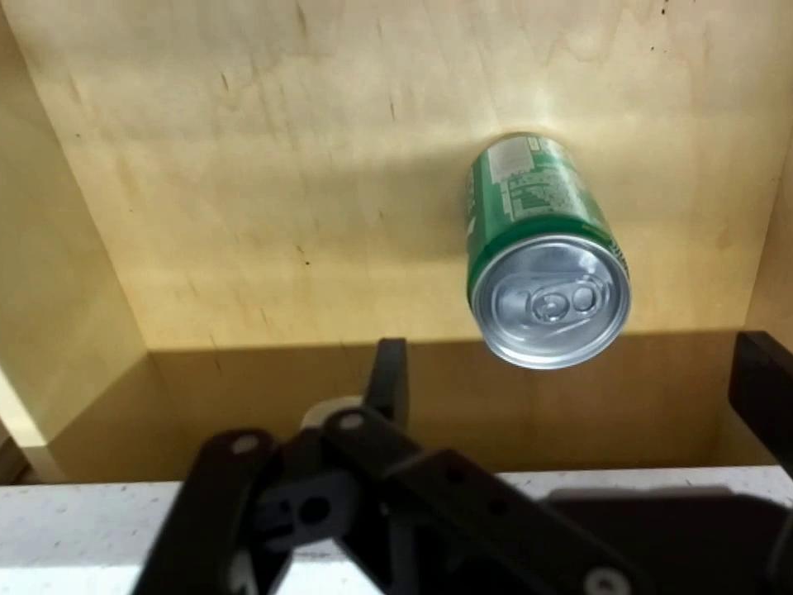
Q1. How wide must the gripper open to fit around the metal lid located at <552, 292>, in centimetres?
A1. Best guess: 5.2 cm.

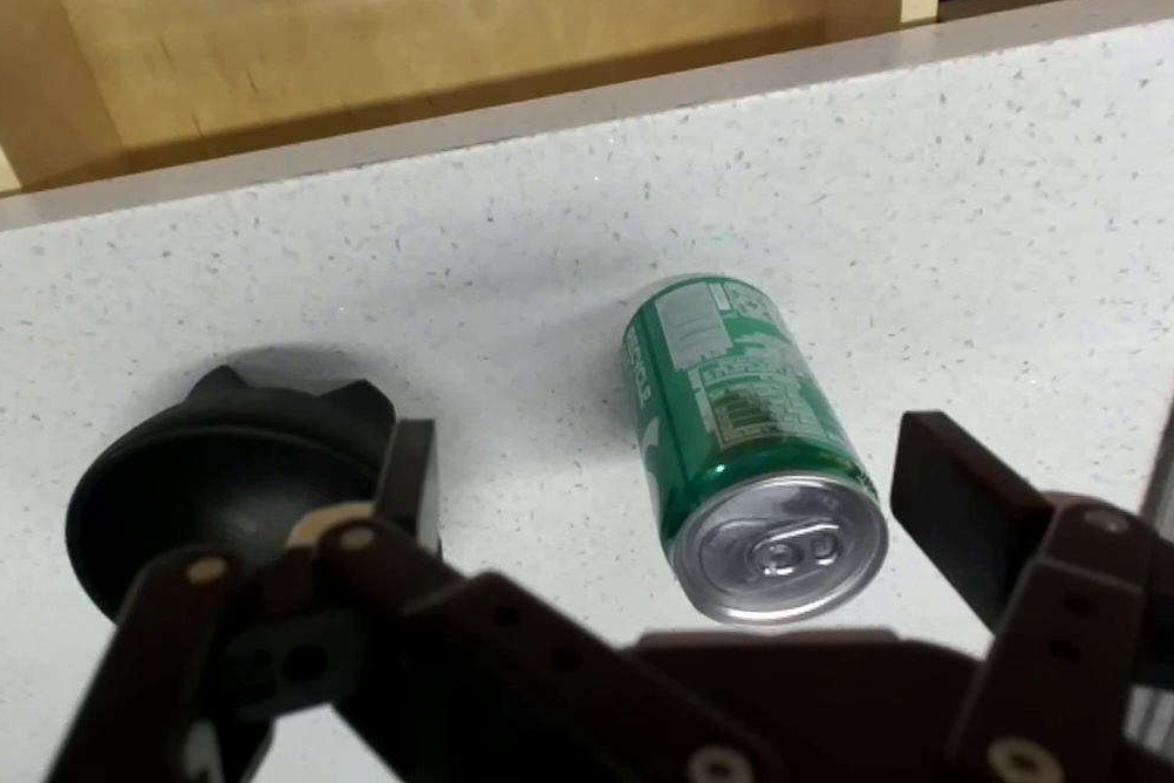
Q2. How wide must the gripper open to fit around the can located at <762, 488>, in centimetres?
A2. Best guess: 5.3 cm.

